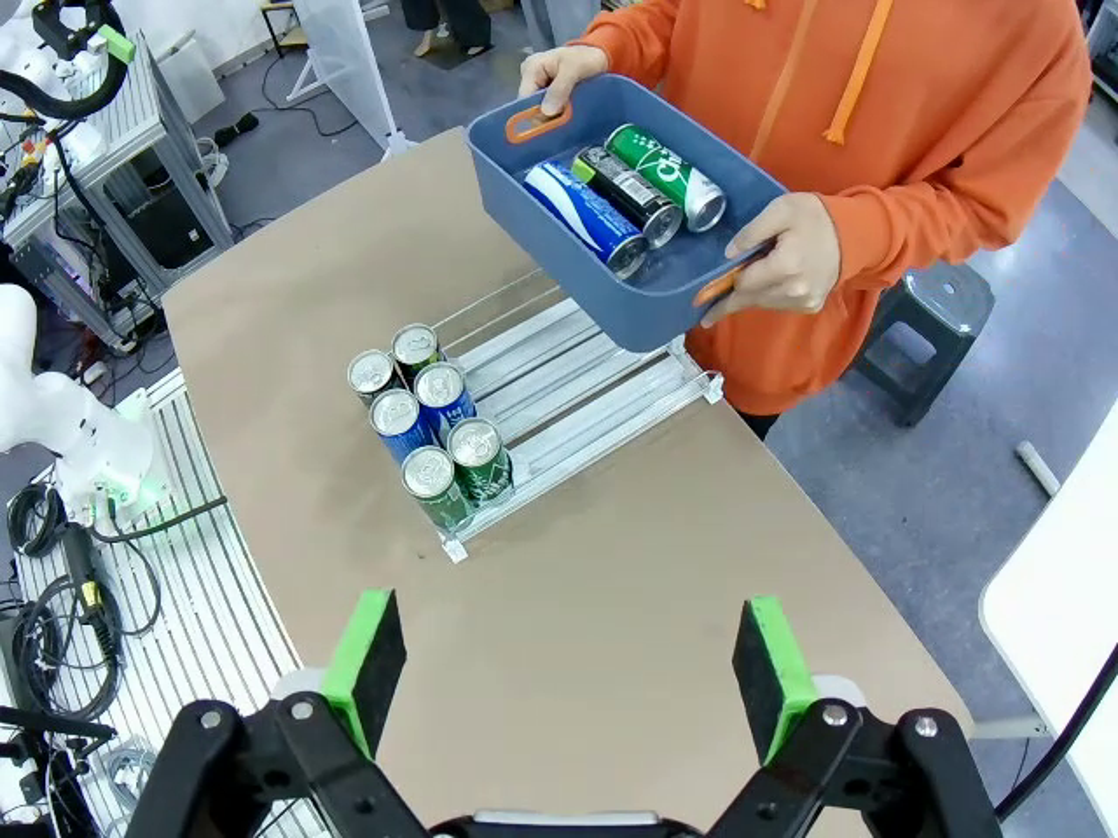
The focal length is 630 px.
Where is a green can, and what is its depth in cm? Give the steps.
Location: (476, 446)
Edges: (459, 470), (505, 449)
Size in pixels = sqrt((505 - 459)^2 + (470 - 449)^2) = 51 px
Physical size: about 4.9 cm
Depth = focal length * physical size / size in pixels = 630 * 4.9 / 51 = 60.5 cm
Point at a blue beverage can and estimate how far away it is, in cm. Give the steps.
Location: (441, 384)
Edges: (423, 409), (467, 391)
Size in pixels = sqrt((467 - 423)^2 + (409 - 391)^2) = 48 px
Physical size: about 4.7 cm
Depth = focal length * physical size / size in pixels = 630 * 4.7 / 48 = 61.7 cm
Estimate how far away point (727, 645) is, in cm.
64.2
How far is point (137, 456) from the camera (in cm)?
86.2
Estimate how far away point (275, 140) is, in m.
2.315
